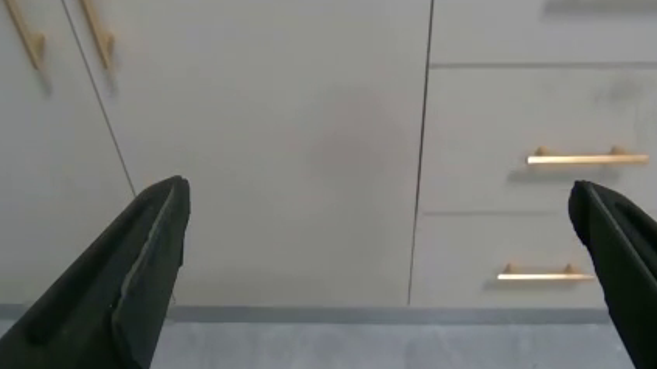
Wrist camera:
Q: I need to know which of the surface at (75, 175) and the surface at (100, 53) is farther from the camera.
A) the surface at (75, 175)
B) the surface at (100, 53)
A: A
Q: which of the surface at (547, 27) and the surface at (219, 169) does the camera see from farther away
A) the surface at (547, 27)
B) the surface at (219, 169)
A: B
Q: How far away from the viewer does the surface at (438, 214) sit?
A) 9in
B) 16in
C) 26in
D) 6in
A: C
